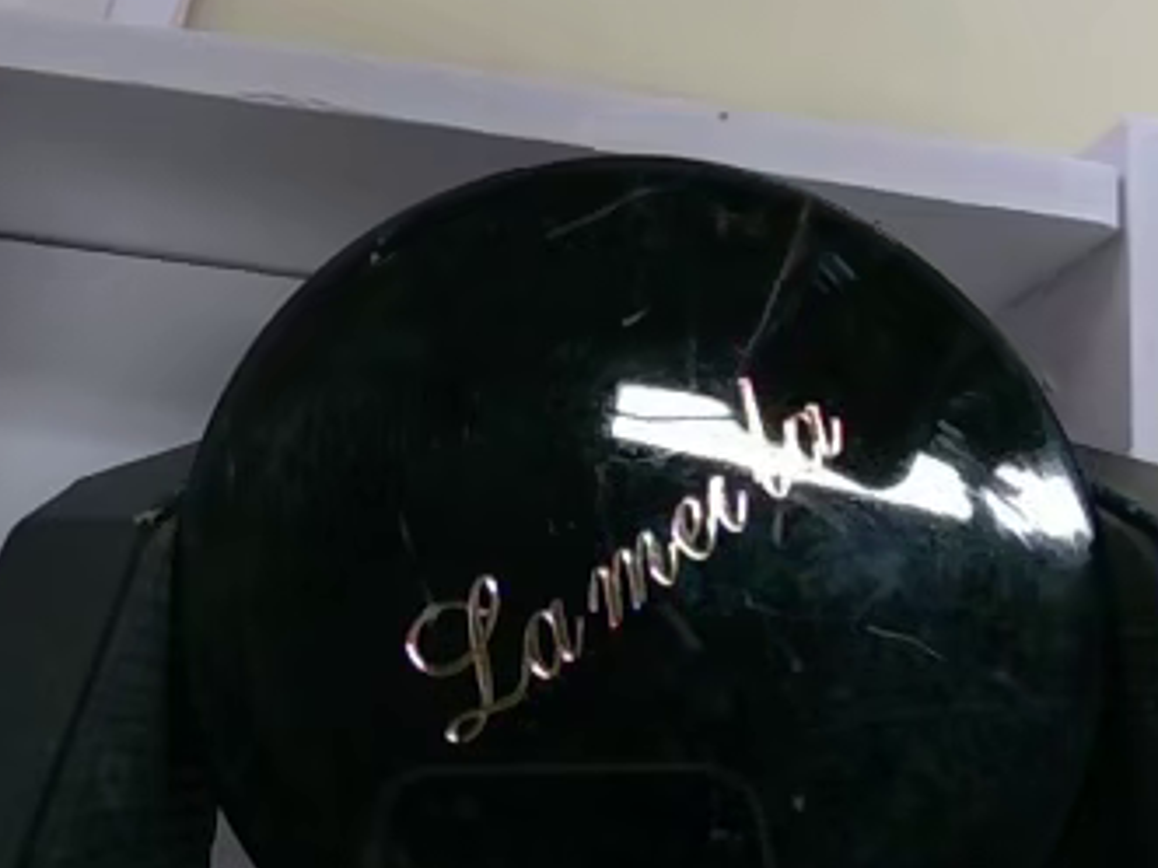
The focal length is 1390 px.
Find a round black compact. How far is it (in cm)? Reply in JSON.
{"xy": [634, 579], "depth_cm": 7.2}
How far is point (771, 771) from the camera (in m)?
0.070
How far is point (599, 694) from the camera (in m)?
0.070
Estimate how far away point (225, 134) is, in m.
0.103
